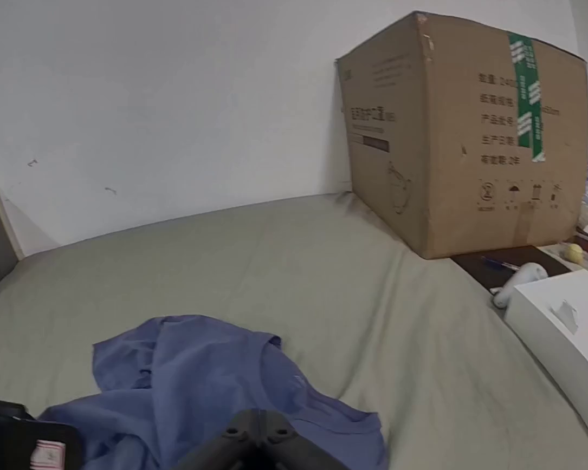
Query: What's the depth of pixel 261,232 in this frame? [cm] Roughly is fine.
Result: Approximately 85 cm.
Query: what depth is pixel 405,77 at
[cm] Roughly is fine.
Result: 57 cm or so.
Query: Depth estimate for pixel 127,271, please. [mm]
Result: Looks like 721 mm.
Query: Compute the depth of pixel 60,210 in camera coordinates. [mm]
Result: Maybe 1060 mm.
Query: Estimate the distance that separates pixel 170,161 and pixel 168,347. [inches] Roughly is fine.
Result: My estimate is 34 in.
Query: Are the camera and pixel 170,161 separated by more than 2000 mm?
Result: No
